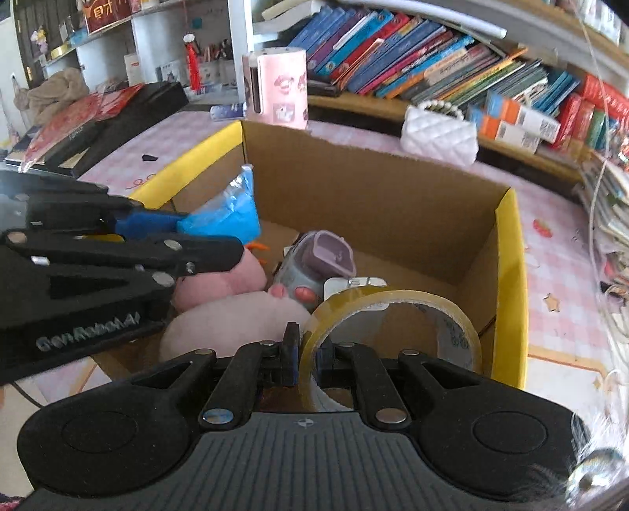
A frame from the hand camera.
- Find the yellow tape roll and give the pixel.
- x=393, y=326
- In this picture, how far from the camera is pixel x=172, y=184? Measure in mm.
- About 197mm.
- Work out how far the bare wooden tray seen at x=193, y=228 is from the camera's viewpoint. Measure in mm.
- I can't answer that: there isn't a bare wooden tray in the photo.
- Pixel x=188, y=402 and pixel x=431, y=236: which is further from the camera?
- Pixel x=431, y=236.
- Report the depth value at the grey-purple toy. Measure in mm.
- About 203mm.
